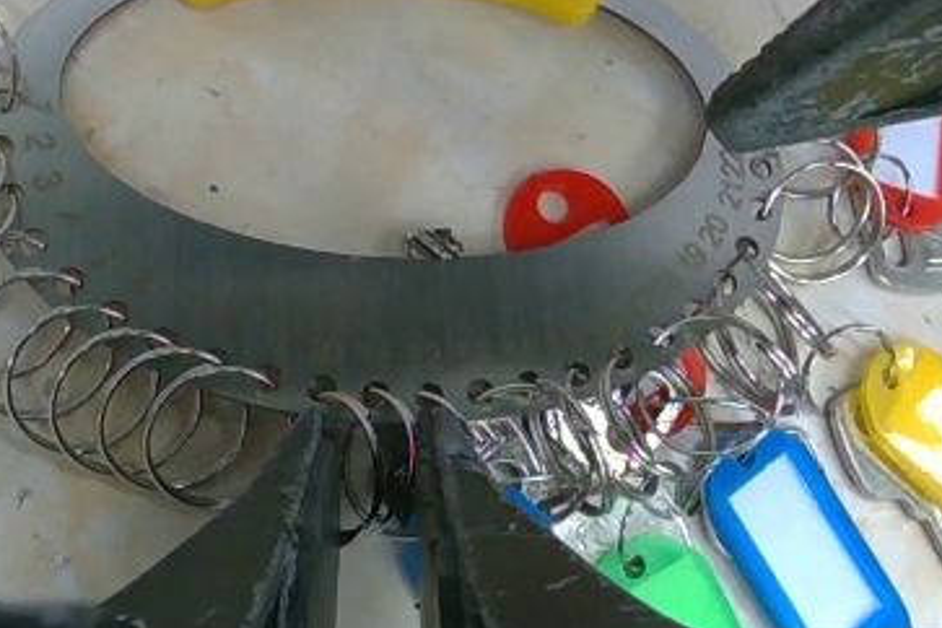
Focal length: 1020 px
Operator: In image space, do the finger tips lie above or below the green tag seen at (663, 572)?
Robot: In the camera image, the finger tips are above the green tag seen at (663, 572).
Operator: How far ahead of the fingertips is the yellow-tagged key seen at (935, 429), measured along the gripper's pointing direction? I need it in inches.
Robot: 0.6 inches or so.
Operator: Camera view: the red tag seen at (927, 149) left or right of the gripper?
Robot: Right, judging by the image.
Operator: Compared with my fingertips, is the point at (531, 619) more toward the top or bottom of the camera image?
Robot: The point at (531, 619) is closer to the bottom edge than the fingertips.
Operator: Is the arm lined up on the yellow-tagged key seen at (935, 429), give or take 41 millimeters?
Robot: No.
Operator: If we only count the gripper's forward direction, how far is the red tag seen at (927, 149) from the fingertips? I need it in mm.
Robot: Looks like 64 millimeters.
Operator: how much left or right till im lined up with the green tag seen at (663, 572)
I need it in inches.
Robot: It comes to 1.7 inches to the right.
